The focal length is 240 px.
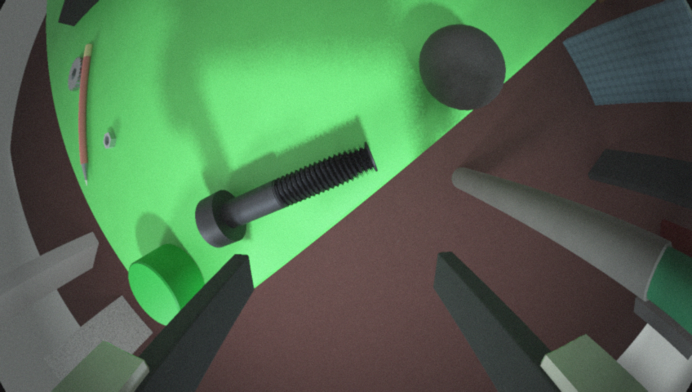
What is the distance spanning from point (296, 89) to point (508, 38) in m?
0.137

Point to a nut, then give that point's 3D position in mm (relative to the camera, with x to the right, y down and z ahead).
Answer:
(112, 140), at (-193, -46, 132)

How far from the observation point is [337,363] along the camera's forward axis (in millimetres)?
1194

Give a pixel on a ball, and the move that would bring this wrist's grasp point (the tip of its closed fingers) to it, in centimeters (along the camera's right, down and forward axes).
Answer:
[462, 67], offset (4.7, -9.2, -4.0)

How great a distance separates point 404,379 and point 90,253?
2481 millimetres

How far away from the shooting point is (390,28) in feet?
0.371

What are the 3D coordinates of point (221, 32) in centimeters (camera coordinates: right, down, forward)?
(-7.9, -10.5, 11.7)

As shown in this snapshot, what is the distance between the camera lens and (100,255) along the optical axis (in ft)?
3.958

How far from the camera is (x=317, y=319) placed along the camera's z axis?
3.685ft

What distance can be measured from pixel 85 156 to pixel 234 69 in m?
0.191

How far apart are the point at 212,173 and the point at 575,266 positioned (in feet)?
5.824

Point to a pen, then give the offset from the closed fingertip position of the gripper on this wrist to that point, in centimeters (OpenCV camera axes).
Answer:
(83, 114), offset (-25.5, -12.0, 0.8)

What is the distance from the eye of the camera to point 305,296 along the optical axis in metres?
1.095

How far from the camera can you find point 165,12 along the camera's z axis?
0.113m

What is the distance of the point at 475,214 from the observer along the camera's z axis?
96.0 cm

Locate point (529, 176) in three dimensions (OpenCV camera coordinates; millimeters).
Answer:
(846, -89, 905)

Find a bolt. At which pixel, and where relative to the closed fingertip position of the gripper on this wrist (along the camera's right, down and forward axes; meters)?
(276,195), offset (-0.032, -0.041, -0.006)

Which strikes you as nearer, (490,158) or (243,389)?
(490,158)

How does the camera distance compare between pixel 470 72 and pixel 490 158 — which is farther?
pixel 490 158

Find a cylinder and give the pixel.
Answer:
(165, 282)

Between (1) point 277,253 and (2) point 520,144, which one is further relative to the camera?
(2) point 520,144

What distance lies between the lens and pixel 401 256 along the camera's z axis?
40.17 inches
